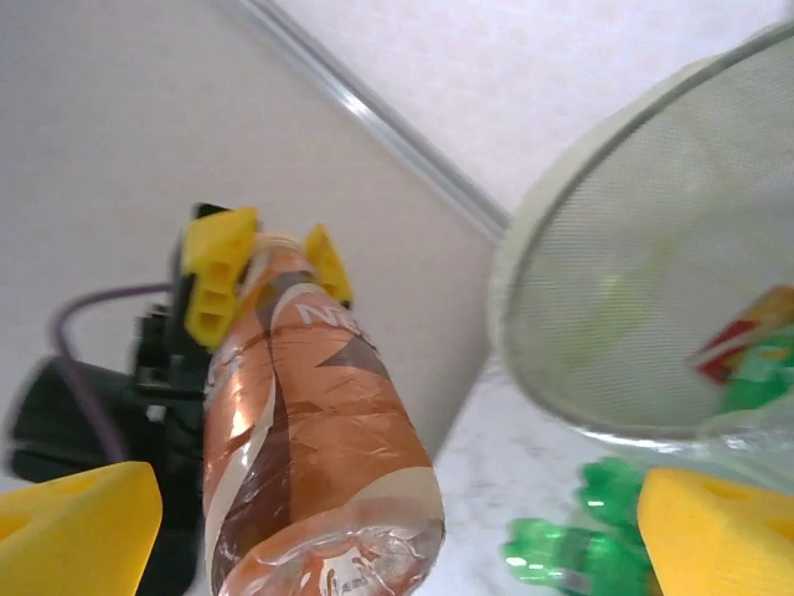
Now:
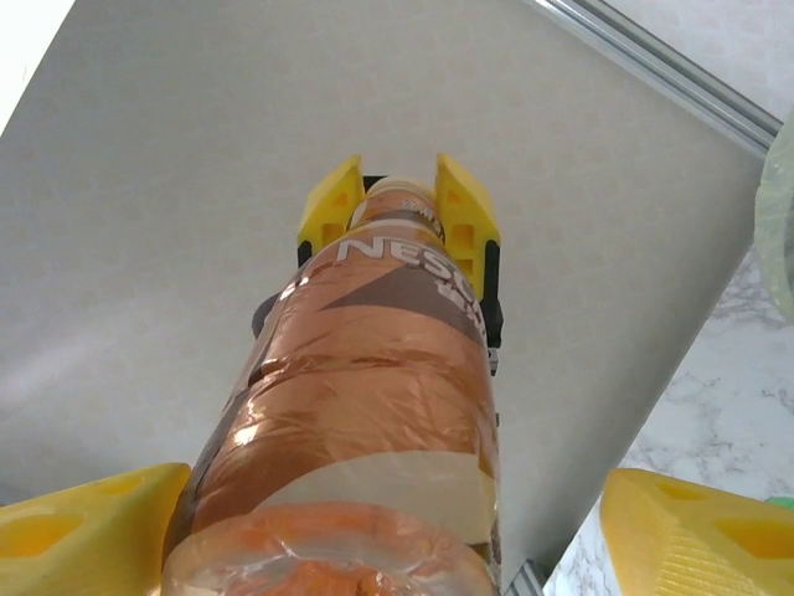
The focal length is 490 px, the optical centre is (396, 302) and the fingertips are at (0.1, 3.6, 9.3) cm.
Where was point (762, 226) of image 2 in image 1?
[493, 303]
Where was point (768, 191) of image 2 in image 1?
[497, 279]
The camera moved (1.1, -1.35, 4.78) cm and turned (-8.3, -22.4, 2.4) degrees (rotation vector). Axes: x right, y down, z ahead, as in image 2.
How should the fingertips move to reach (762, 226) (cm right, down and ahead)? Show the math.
In image 1: (493, 303)
Lens distortion: small, but the parallax is too slight for a reliable depth
Depth by eye ≈ 23.8 cm
Right of the camera ≈ 18.0 cm
Down from the camera ≈ -3.7 cm
Offset = (right, down, depth) - fingertips = (18.0, -3.7, 23.8) - (0.1, 3.6, 9.3) = (17.9, -7.3, 14.5) cm
Is that point where the fingertips would close? no
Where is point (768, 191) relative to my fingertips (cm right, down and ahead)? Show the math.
In image 1: (497, 279)
Lens distortion: small, but the parallax is too slight for a reliable depth
Depth by eye ≈ 24.3 cm
Right of the camera ≈ 18.7 cm
Down from the camera ≈ -5.5 cm
Offset = (right, down, depth) - fingertips = (18.7, -5.5, 24.3) - (0.1, 3.6, 9.3) = (18.6, -9.1, 15.0) cm
Is that point where the fingertips would close? no
